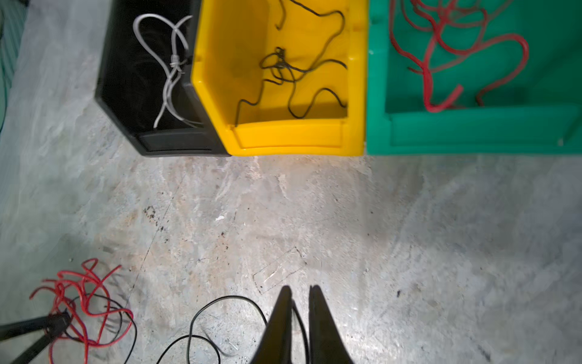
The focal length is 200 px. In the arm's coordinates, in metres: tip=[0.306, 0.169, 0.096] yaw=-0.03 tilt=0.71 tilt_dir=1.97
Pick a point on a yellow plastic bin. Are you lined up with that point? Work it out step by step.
Yellow plastic bin: pixel (239, 34)
Going straight down, the gripper lands at: (332, 257)
Offset right in the image: about -0.069 m
Offset up in the image: about 0.185 m
Image right, in the arm's axes = (cos(yaw), sin(yaw)) = (cos(-0.03), sin(-0.03)) = (1.000, -0.030)
Image up, in the arm's axes = (-sin(yaw), cos(yaw)) = (0.030, 1.000)
Move = offset right * image right + offset up * image up = -0.069 * (1.000, -0.030) + 0.185 * (0.030, 1.000) = (-0.063, 0.187) m
New position = tip + move = (0.306, 0.169) + (-0.063, 0.187) = (0.243, 0.356) m
Length of the move = sqrt((-0.063)^2 + 0.187^2) = 0.197 m
Lined up (within 0.02 m)? 0.197 >= 0.02, so no
